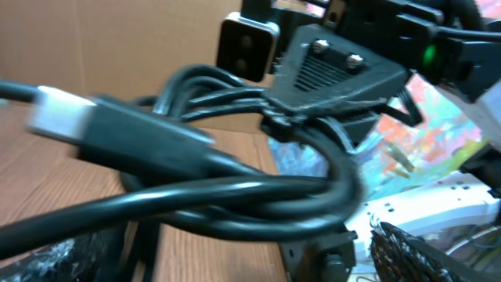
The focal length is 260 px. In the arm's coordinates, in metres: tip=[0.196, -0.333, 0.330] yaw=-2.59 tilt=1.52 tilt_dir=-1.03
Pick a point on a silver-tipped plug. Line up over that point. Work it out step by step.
Silver-tipped plug: at (54, 117)
Spot straight below the gripper: below the image
Error right in the image ≈ -0.057 m
Error up in the image ≈ -0.010 m (measured parallel to the ground, though from here the point appears above the landing spot)
Image right, in the arm's axes = (cos(yaw), sin(yaw)) = (cos(-2.59), sin(-2.59)) = (-0.852, -0.524)
Image up, in the arm's axes = (-sin(yaw), cos(yaw)) = (0.524, -0.852)
Move = error right · image right + error up · image up = -0.057 · (-0.852, -0.524) + (-0.010) · (0.524, -0.852) = (0.043, 0.038) m
Target = tip + move = (0.196, -0.333) + (0.043, 0.038) = (0.239, -0.295) m
Length of the move = √(0.043² + 0.038²) = 0.057 m
Lined up before moving (within 0.02 m)? 0.057 ≥ 0.02, so no
